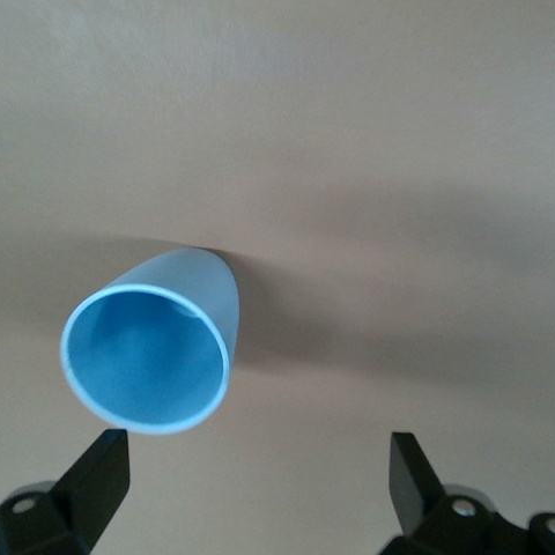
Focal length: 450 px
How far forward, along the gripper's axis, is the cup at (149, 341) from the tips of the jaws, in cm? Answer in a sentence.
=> For the fingertips to be even with the cup at (149, 341), the arm must advance 11 centimeters.
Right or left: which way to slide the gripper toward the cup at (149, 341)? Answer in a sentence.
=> To grasp the cup at (149, 341), the jaws have to slide left.
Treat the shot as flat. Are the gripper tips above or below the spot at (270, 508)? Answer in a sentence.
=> In the shot, the gripper tips are above the spot at (270, 508).
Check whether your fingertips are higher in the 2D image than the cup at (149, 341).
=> No.
